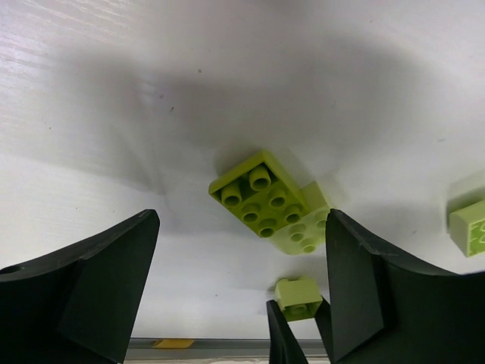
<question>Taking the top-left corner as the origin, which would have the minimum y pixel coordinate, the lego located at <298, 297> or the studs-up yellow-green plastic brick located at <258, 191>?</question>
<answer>the studs-up yellow-green plastic brick</answer>
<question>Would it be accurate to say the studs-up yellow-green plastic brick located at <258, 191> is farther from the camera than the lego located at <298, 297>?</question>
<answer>no</answer>
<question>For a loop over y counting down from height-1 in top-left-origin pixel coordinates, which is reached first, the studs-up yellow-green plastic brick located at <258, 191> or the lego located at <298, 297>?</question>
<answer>the lego</answer>
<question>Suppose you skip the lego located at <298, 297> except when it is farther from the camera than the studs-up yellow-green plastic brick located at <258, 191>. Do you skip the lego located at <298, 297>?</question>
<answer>no</answer>
